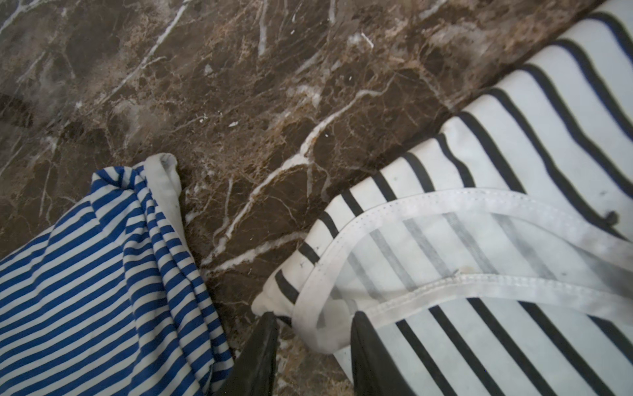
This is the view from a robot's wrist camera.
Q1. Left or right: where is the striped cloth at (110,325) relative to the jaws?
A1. To center on the striped cloth at (110,325), the arm must translate left.

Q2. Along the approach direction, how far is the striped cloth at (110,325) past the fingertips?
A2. The axial distance from the jaws to the striped cloth at (110,325) is 0.031 metres.

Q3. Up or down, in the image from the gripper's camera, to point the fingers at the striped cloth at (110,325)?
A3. Aiming the end effector at the striped cloth at (110,325) requires, in the camera image, a move down.

